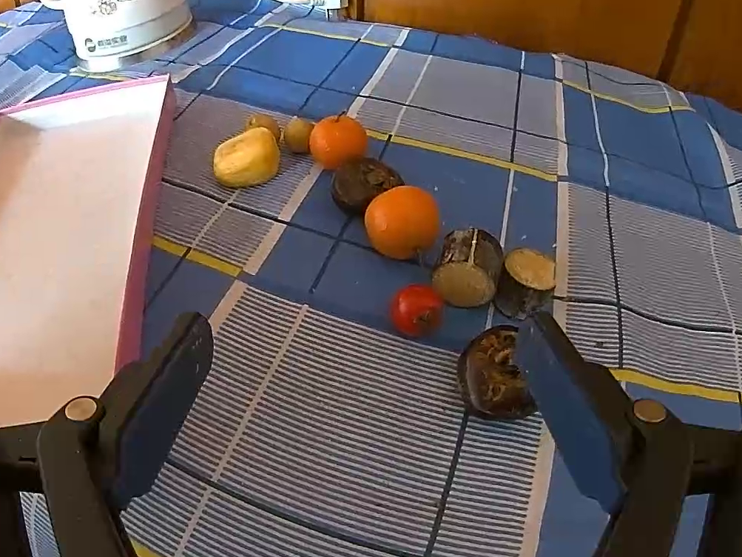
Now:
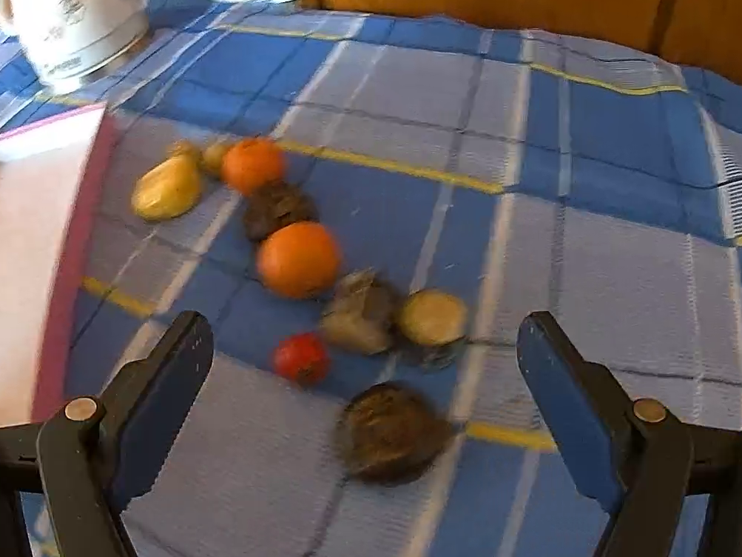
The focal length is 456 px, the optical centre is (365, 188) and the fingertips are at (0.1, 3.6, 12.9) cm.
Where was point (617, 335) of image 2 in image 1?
[665, 296]
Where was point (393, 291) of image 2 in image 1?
[498, 246]
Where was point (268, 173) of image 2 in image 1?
[354, 148]
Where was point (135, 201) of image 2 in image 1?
[214, 166]
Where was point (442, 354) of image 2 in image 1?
[538, 303]
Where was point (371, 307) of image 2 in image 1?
[482, 257]
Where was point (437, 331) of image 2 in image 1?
[537, 280]
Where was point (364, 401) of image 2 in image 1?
[483, 342]
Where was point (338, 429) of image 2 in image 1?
[459, 370]
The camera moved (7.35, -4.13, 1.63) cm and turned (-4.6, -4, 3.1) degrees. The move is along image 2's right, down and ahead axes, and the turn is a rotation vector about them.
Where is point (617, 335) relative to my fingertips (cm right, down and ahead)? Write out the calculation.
Match in image 1: (665, 296)
Lens distortion: too large to triangulate
Estimated depth ≈ 21.1 cm
Right of the camera ≈ 13.7 cm
Down from the camera ≈ 8.0 cm
From the fingertips = (right, down, depth) - fingertips = (13.7, 8.0, 21.1) - (0.1, 3.6, 12.9) = (13.6, 4.4, 8.2) cm
Between the fingers? no
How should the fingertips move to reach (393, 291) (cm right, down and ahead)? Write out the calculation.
Match in image 1: (498, 246)
Lens distortion: small
With the camera's turn undone = (498, 246) rotated by (4.6, 4, -3.1) degrees = (534, 202)
Disparity in x = 534 - 393 = 141 px
Pixels from centre = 534 - 365 = 169 px
Depth = (focal length · move right - pixels from centre · move ahead) / disparity = (456 · 7.35 - 169 · 1.63) / 141 = (3351.6 - 275.47) / 141 = 3076.13 / 141 = 21.8 cm
Right of the camera = (x - centre x) · depth / focal length = (393 - 365) · 21.8 / 456 = 1.3 cm
Down from the camera = (y - centre y) · depth / focal length = (291 - 188) · 21.8 / 456 = 4.9 cm
From the fingertips = (right, down, depth) - fingertips = (1.3, 4.9, 21.8) - (0.1, 3.6, 12.9) = (1.2, 1.3, 8.9) cm
Between the fingers? no
